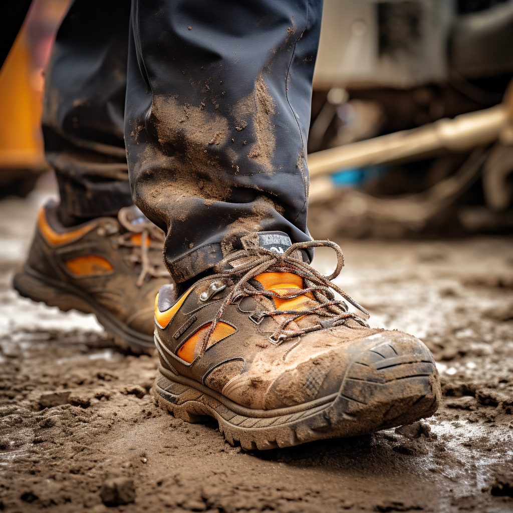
Query: I want to know how far the surface at column 273, row 354 is from the shoelace at column 293, row 266. (Unit: centimetres)
Result: ~9 cm
Query: Distance from the surface at column 101, row 245 to the rubber outsole at column 339, row 417 in centimetres?
Result: ~45 cm
Query: So how far is the surface at column 277, row 412 from the shoe toe cap at column 359, row 372 in centimetres?
Result: ~8 cm
Query: Which is closest to the camera between the rubber outsole at column 339, row 417 and the shoelace at column 293, row 266?
Result: the rubber outsole
Query: How far from the camera would you say the shoe toe cap at column 359, row 372 is in centimetres?
Result: ~67 cm
Query: In terms of distance to the camera, which is greater: the surface at column 90, row 228 or the surface at column 277, row 412?
Result: the surface at column 90, row 228
